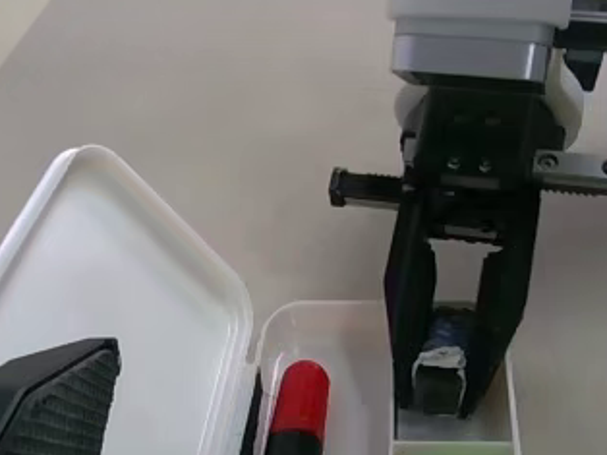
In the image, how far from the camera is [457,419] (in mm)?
250

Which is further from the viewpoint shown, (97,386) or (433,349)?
(433,349)

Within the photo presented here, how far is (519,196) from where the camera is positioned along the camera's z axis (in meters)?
0.237

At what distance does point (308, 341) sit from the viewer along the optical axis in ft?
0.945

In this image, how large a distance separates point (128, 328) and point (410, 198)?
0.096 metres

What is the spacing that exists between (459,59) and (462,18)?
0.034ft

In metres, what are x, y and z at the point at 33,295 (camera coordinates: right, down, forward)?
(-0.067, 0.017, 0.193)

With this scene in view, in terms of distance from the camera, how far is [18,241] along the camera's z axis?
0.637 ft

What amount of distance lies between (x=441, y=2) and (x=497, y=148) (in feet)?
0.148

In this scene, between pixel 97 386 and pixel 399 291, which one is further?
pixel 399 291

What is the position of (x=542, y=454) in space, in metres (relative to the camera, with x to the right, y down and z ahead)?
(0.076, 0.072, 0.236)

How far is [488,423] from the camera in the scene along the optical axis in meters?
0.247

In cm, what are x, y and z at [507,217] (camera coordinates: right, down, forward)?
(6.4, -0.3, 24.1)

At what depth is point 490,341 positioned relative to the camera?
242mm

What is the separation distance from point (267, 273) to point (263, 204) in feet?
0.159

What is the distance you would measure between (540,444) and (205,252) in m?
0.126

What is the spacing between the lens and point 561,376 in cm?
25.8

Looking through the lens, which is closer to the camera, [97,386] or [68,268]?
[97,386]

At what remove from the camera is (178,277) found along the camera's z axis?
0.813 feet

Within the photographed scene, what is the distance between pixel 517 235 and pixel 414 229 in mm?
32

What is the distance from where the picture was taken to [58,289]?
20.1 cm
